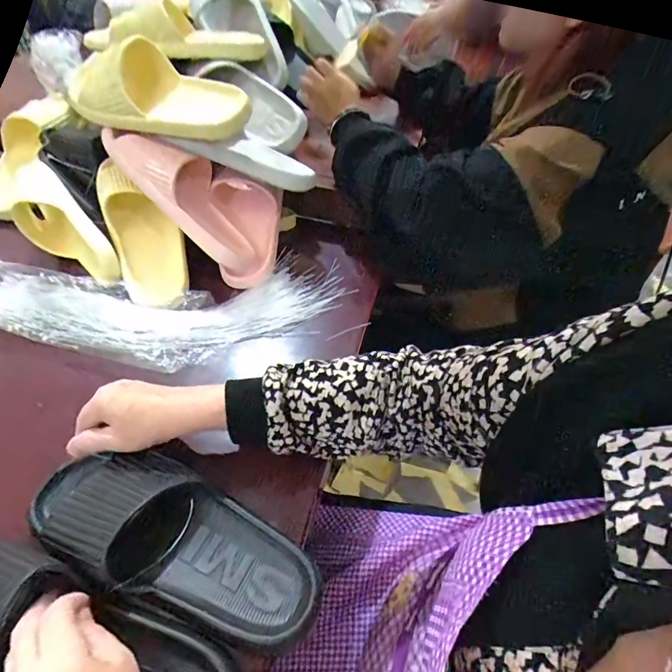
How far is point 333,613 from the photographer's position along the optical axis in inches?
20.80

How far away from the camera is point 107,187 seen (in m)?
0.576

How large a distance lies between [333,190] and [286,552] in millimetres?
532

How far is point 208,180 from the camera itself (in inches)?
24.33

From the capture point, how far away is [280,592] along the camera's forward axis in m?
0.341

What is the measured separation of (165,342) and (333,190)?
1.182ft

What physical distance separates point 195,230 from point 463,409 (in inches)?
16.29

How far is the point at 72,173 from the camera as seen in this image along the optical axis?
0.633 meters

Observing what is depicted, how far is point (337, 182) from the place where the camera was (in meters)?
0.692

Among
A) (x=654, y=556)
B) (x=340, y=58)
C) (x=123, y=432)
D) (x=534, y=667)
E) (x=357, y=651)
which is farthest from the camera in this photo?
(x=340, y=58)

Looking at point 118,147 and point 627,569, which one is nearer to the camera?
point 627,569

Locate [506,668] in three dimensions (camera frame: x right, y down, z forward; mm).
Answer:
(92, 180, 226)

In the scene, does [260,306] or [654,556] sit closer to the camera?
[654,556]

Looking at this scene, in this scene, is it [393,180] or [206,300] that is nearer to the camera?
[206,300]

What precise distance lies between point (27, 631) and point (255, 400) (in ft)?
0.754

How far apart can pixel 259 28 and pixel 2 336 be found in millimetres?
597

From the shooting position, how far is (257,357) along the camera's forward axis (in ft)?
1.781

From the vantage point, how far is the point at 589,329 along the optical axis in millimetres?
253

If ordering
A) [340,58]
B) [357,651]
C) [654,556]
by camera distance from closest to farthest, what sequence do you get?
1. [654,556]
2. [357,651]
3. [340,58]

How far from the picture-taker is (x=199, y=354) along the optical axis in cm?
52.3

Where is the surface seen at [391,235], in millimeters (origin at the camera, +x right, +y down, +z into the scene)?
(90, -164, 683)

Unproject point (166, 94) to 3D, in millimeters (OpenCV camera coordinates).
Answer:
(-233, -330, 571)

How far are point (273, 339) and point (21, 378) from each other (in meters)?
0.292
